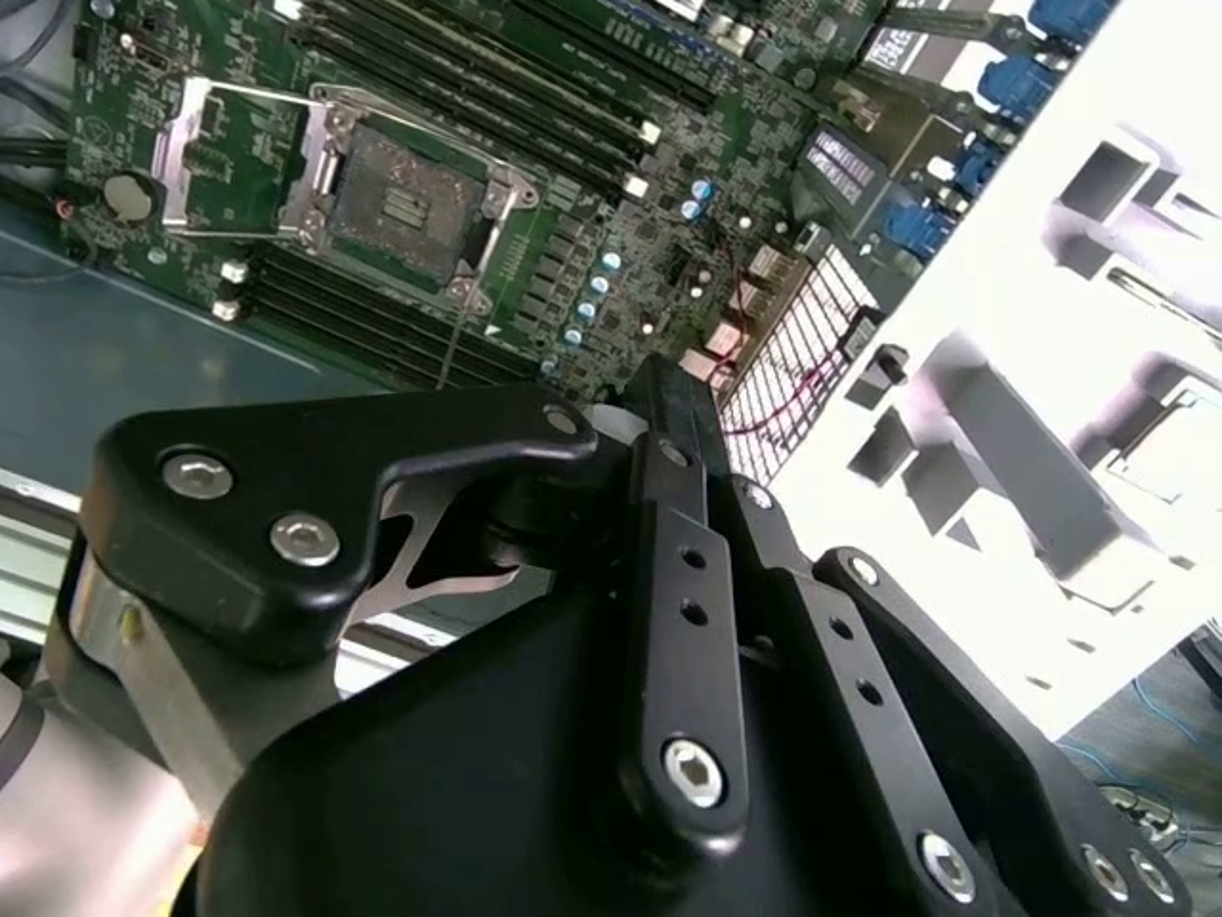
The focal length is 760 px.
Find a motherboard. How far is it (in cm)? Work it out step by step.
Position in the image: (430, 191)
Edges: (75, 199), (791, 199)
Apparent span = 791 - 75 = 716 px
Real span ≈ 31.9 cm
Depth = focal length · real span / apparent span = 760 · 31.9 / 716 = 33.9 cm
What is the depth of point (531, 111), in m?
0.312
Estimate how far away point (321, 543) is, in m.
0.074
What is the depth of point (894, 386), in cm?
20.8
